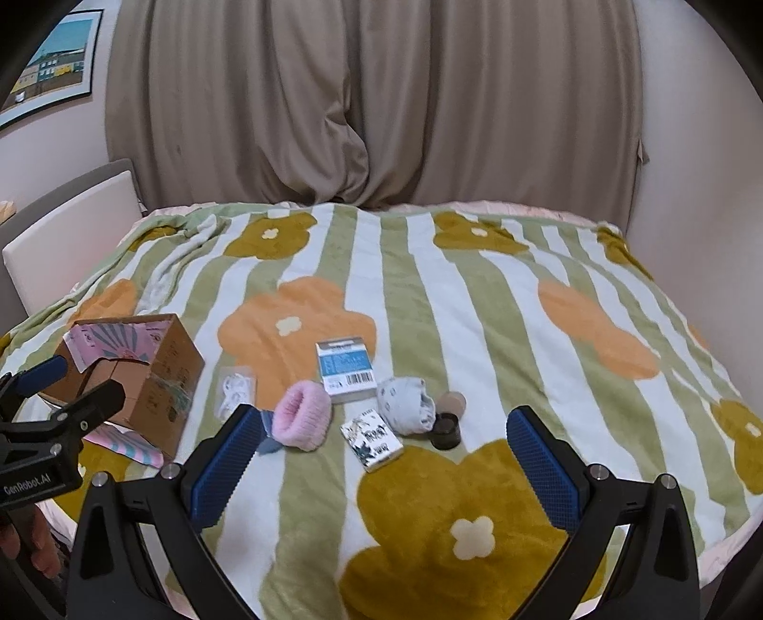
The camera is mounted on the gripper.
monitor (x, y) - not in view
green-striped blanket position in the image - [477, 334]
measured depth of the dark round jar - 12 in
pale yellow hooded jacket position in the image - no pale yellow hooded jacket visible
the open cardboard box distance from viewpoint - 11 in
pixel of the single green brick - no single green brick in view
